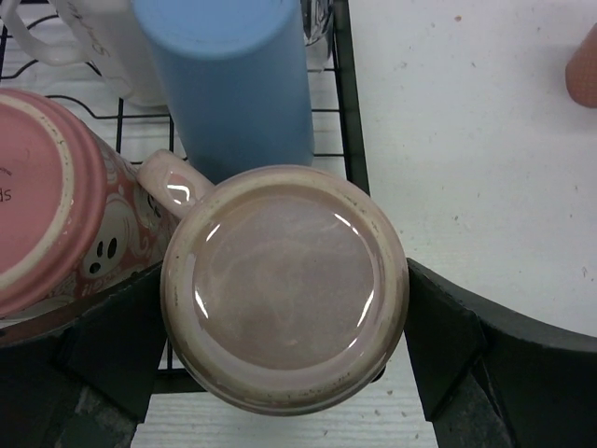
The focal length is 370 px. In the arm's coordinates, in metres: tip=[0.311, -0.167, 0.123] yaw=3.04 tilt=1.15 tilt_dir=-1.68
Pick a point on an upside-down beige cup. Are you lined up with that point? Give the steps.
Upside-down beige cup: at (284, 289)
Going straight down, the gripper lands at: (284, 286)
Error right in the image: about 0.001 m
Error up in the image: about -0.006 m
Image right, in the arm's axes = (cos(yaw), sin(yaw)) = (cos(3.04), sin(3.04)) = (-0.995, 0.101)
Image up, in the arm's axes = (-sin(yaw), cos(yaw)) = (-0.101, -0.995)
Move = error right * image right + error up * image up = 0.001 * (-0.995, 0.101) + (-0.006) * (-0.101, -0.995) = (0.000, 0.006) m
Goal = tip + move = (0.311, -0.167) + (0.000, 0.006) = (0.311, -0.161) m
Distance to move = sqrt(0.000^2 + 0.006^2) = 0.006 m
Lined up (within 0.02 m)? 0.006 < 0.02, so yes
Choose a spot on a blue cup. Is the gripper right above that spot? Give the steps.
Blue cup: at (238, 85)
Going straight down, the gripper lands at: (284, 286)
Error right in the image: about -0.018 m
Error up in the image: about 0.070 m
Image right, in the arm's axes = (cos(yaw), sin(yaw)) = (cos(3.04), sin(3.04)) = (-0.995, 0.101)
Image up, in the arm's axes = (-sin(yaw), cos(yaw)) = (-0.101, -0.995)
Move = error right * image right + error up * image up = -0.018 * (-0.995, 0.101) + 0.070 * (-0.101, -0.995) = (0.011, -0.071) m
Goal = tip + move = (0.311, -0.167) + (0.011, -0.071) = (0.322, -0.238) m
Distance to move = sqrt(0.011^2 + (-0.071)^2) = 0.072 m
Lined up (within 0.02 m)? 0.072 >= 0.02, so no
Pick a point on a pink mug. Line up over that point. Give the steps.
Pink mug: at (56, 197)
Going straight down, the gripper lands at: (284, 286)
Error right in the image: about -0.075 m
Error up in the image: about 0.023 m
Image right, in the arm's axes = (cos(yaw), sin(yaw)) = (cos(3.04), sin(3.04)) = (-0.995, 0.101)
Image up, in the arm's axes = (-sin(yaw), cos(yaw)) = (-0.101, -0.995)
Move = error right * image right + error up * image up = -0.075 * (-0.995, 0.101) + 0.023 * (-0.101, -0.995) = (0.072, -0.030) m
Goal = tip + move = (0.311, -0.167) + (0.072, -0.030) = (0.383, -0.197) m
Distance to move = sqrt(0.072^2 + (-0.030)^2) = 0.078 m
Lined up to begin with (within 0.02 m)? 0.078 >= 0.02, so no
